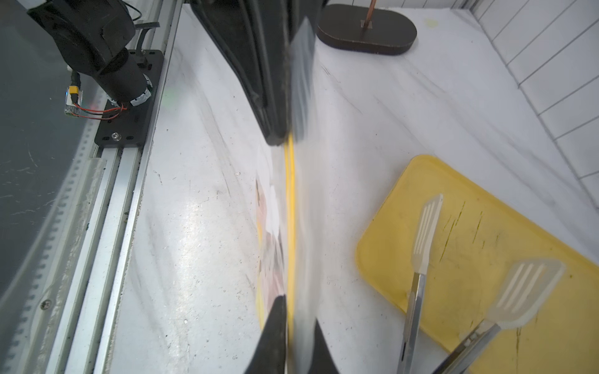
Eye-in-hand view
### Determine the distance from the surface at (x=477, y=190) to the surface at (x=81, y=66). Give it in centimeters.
57.6 centimeters

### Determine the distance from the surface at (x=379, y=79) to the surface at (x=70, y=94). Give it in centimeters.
51.9 centimeters

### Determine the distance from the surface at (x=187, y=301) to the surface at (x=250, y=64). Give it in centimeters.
26.3 centimeters

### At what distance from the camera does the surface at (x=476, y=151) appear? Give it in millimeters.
363 millimeters

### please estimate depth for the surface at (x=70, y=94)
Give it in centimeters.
31.1 centimeters

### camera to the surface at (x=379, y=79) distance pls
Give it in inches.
16.4 inches

